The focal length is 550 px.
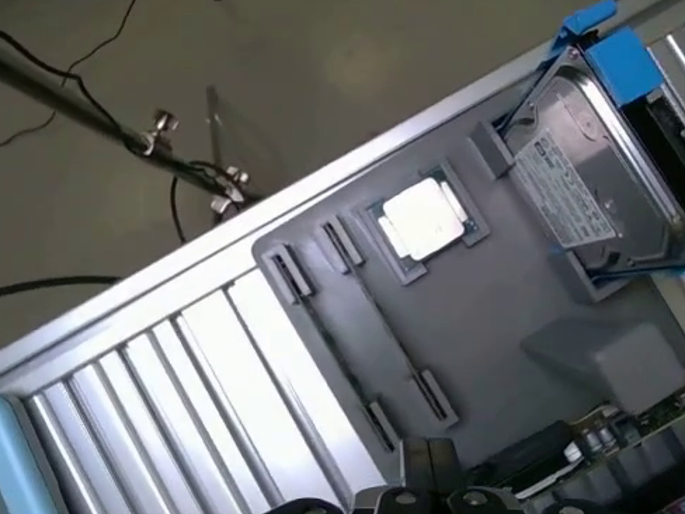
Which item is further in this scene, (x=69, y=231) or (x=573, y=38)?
(x=69, y=231)

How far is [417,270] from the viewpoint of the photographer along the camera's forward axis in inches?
13.47

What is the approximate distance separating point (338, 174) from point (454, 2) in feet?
3.532

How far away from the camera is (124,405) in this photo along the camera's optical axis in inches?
14.57

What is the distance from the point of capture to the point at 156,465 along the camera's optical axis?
14.41 inches

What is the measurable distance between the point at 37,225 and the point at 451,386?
123.3cm

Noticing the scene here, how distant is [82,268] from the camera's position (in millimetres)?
1284

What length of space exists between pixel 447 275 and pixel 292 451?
0.150m

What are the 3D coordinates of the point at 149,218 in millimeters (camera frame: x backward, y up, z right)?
(-1279, 88, -434)

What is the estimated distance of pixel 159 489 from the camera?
14.35 inches

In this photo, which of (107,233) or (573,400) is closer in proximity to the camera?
(573,400)

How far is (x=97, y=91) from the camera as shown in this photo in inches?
51.29

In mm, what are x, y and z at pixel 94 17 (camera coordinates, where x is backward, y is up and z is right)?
(-1323, 564, -581)

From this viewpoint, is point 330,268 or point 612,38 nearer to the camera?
point 612,38

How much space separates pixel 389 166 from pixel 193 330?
0.168 m

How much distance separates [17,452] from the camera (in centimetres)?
33.9

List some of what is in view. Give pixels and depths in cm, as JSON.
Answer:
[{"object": "blue bracket", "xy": [625, 66], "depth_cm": 19.9}, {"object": "square processor chip", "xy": [421, 221], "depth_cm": 34.0}, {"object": "grey parts tray", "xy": [496, 309], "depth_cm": 34.6}]

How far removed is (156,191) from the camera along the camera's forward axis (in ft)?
4.204
